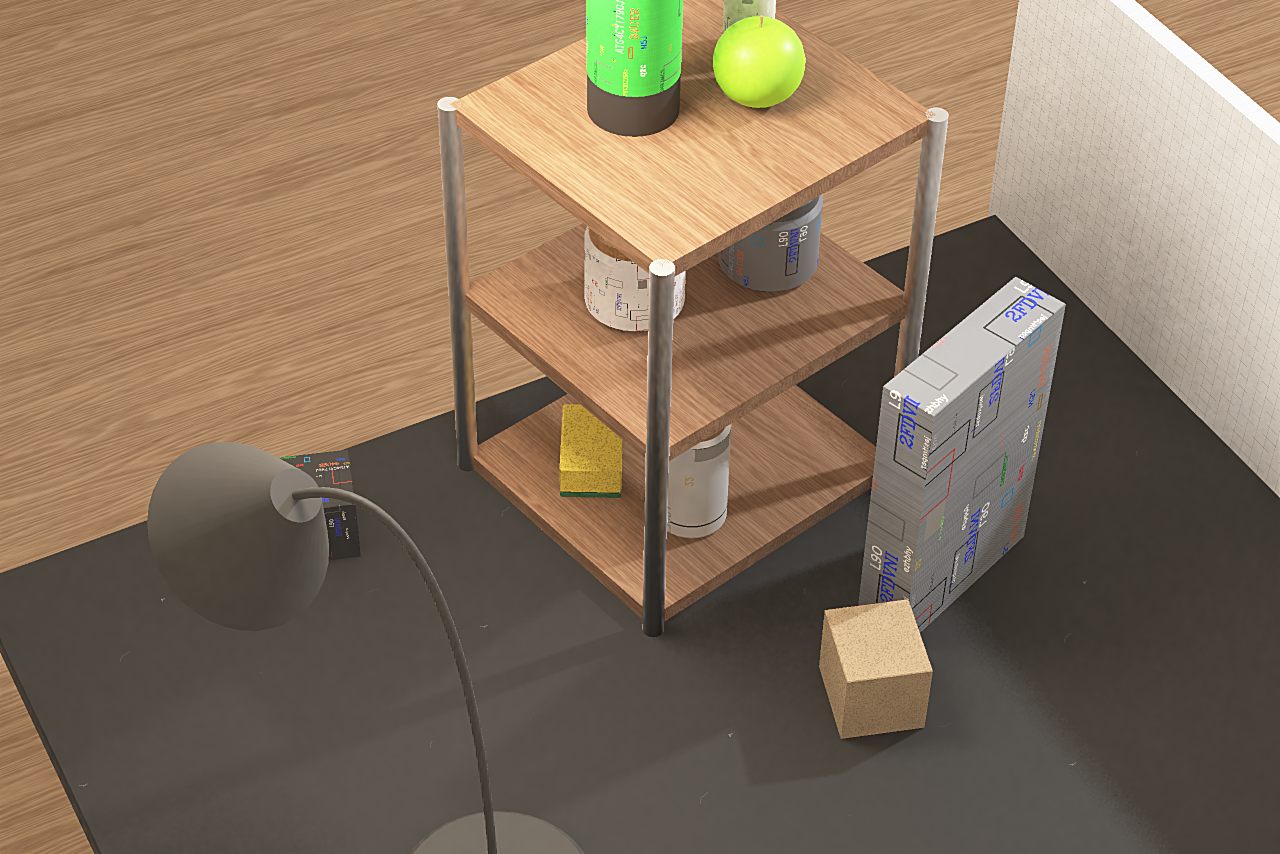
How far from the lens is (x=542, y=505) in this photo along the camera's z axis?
223.5 centimetres

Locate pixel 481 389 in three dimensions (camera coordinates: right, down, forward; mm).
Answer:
(-226, -54, 3494)

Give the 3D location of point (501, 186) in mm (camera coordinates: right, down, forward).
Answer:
(-216, -376, 3821)

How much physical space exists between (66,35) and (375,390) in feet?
3.381

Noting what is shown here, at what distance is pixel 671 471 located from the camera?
2151 millimetres

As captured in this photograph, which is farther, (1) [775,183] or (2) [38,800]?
(2) [38,800]

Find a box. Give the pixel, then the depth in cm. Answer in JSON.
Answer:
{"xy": [960, 452], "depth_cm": 201.9}

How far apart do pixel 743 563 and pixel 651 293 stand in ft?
1.330

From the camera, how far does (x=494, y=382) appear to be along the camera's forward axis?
3.505 m

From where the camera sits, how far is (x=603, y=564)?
2.184 metres

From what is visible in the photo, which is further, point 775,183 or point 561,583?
point 561,583

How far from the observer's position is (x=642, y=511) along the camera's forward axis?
223.1 cm

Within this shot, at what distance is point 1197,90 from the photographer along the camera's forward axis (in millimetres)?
2181

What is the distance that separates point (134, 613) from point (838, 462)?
655 mm

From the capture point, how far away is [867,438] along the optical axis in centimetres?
232.6

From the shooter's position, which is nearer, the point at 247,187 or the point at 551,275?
the point at 551,275

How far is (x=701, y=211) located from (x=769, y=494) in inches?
16.46

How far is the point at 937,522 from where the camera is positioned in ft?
6.745
